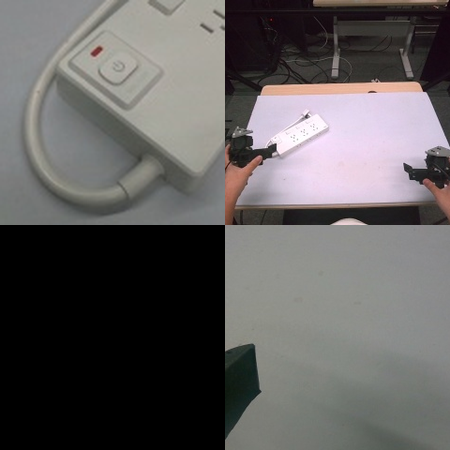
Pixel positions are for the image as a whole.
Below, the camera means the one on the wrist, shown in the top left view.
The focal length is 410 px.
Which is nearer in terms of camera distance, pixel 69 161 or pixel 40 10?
pixel 69 161

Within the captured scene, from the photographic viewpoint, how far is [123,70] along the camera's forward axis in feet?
0.634

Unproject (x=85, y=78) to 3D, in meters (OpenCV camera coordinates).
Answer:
(-0.012, -0.016, 0.193)

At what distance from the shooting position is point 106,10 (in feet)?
0.753

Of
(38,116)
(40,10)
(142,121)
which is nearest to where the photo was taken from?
(142,121)

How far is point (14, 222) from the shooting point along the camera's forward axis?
7.38 inches

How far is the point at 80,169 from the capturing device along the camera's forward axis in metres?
0.199

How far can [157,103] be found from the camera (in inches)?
7.45

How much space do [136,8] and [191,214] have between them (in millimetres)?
108

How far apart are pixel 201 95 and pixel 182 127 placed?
2.0cm

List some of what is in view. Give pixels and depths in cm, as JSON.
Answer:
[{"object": "power strip", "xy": [214, 42], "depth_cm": 20.6}]

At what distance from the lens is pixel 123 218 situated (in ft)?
0.623

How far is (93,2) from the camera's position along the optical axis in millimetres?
246

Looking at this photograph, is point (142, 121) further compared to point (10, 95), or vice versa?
point (10, 95)

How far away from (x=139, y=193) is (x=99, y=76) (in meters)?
0.057

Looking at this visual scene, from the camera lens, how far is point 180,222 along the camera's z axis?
190mm

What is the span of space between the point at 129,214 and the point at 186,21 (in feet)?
0.333

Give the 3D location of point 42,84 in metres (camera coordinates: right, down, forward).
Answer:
(-0.035, -0.015, 0.214)
